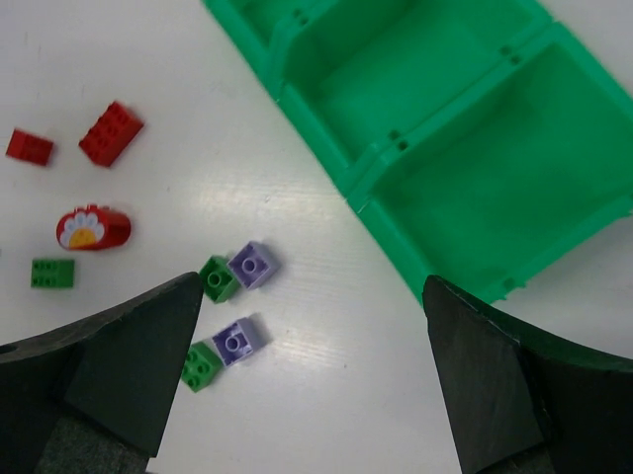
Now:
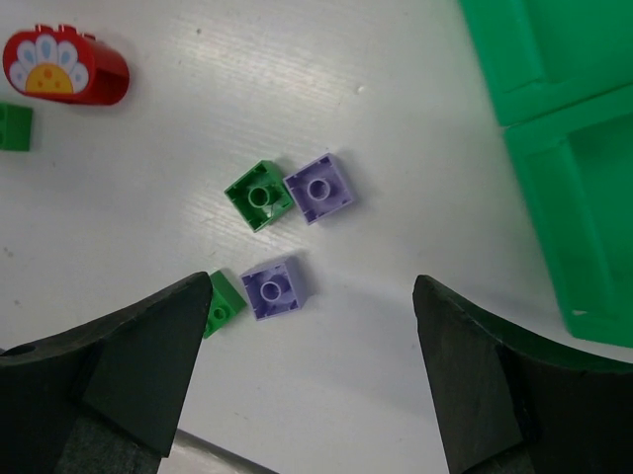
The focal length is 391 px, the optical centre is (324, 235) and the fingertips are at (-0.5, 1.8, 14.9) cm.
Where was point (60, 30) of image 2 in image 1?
[88, 207]
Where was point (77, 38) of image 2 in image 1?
[98, 210]
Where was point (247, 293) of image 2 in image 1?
[217, 348]
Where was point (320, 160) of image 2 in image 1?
[246, 246]
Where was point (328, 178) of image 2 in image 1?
[254, 256]
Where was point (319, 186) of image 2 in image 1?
[249, 263]
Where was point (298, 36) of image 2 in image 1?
[225, 177]
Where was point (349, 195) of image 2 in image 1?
[268, 264]
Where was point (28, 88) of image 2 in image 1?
[70, 245]
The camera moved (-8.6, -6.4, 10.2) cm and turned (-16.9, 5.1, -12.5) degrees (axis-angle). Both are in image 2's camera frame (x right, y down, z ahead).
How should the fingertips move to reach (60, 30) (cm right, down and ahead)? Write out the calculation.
In image 1: (88, 207)
Lens distortion: small
Without the rotation = (88, 207) rotated by (16.9, -5.1, 12.5) degrees = (40, 15)
Shift in x = 40 - 60 = -20 px
Pixels from centre = 40 - 324 = -284 px
Depth = (focal length * move right - pixels from centre * move ahead) / shift = (391 * (-8.6) - (-284) * 10.2) / (-20) = (-3362.6 - (-2896.8)) / (-20) = -465.8 / (-20) = 23.3 cm
Right of the camera: about -16.0 cm
Down from the camera: about -12.5 cm
From the fingertips = (right, down, depth) - fingertips = (-16.0, -12.5, 23.3) - (-0.5, 1.8, 14.9) = (-15.5, -14.3, 8.4) cm
Between the fingers? no
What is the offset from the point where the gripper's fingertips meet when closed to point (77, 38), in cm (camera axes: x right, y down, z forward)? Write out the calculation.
In image 1: (98, 210)
Lens distortion: small
Without the rotation = (98, 210) rotated by (16.9, -5.1, 12.5) degrees = (52, 22)
Shift in x = 52 - 77 = -25 px
Pixels from centre = 52 - 324 = -272 px
Depth = (focal length * move right - pixels from centre * move ahead) / shift = (391 * (-8.6) - (-272) * 10.2) / (-25) = (-3362.6 - (-2774.4)) / (-25) = -588.2 / (-25) = 23.5 cm
Right of the camera: about -15.1 cm
Down from the camera: about -12.0 cm
From the fingertips = (right, down, depth) - fingertips = (-15.1, -12.0, 23.5) - (-0.5, 1.8, 14.9) = (-14.6, -13.8, 8.6) cm
Between the fingers? no
